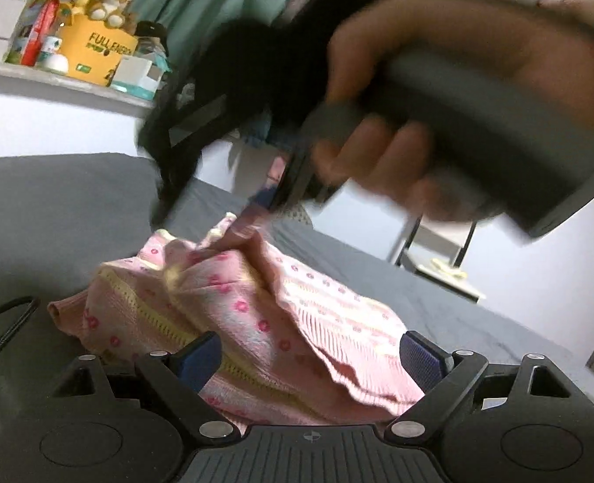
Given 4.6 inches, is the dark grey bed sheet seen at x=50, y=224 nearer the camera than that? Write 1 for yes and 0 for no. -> 0
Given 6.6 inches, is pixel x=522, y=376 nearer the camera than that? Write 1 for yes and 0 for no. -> 1
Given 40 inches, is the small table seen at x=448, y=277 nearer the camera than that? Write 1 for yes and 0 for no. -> 0
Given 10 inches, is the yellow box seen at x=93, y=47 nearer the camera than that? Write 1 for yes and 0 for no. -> 0
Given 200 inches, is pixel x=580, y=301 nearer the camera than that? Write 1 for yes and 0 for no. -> 1
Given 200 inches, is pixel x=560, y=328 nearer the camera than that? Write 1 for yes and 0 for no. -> 1
